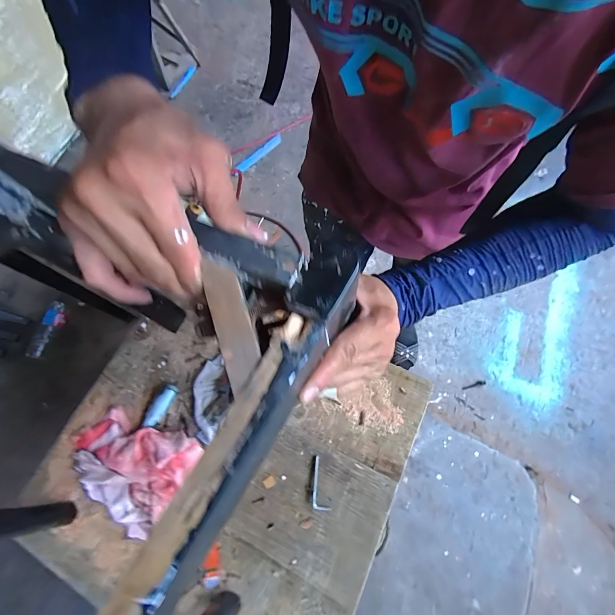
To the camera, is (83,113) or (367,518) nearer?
(83,113)

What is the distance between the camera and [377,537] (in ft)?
1.619

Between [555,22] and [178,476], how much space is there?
2.147 feet

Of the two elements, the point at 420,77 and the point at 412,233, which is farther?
the point at 412,233

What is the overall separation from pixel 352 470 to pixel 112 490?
419 mm

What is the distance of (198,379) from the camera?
606 mm

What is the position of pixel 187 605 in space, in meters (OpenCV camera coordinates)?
(-0.187, 0.467, 0.495)

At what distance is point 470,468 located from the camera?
954 mm

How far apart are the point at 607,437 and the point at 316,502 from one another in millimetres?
1147

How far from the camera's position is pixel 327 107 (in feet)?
1.512

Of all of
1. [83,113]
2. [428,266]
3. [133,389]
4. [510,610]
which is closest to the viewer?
[83,113]

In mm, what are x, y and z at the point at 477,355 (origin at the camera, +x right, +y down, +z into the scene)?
(629, 179, 1172)

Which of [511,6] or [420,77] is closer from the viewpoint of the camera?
[511,6]

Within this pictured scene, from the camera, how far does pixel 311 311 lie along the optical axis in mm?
186

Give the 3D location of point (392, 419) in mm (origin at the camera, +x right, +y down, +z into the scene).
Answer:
(148, 196, 552)

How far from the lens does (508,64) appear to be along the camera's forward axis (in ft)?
0.616

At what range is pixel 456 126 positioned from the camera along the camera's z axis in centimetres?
25.3

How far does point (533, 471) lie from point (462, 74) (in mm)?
1217

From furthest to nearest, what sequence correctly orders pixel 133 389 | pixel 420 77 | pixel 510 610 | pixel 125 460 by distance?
pixel 510 610, pixel 133 389, pixel 125 460, pixel 420 77

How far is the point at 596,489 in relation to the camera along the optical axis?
1.019m

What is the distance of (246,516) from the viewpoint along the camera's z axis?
0.526 metres

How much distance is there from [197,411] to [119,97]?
0.512m

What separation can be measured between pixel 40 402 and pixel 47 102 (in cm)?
131.2
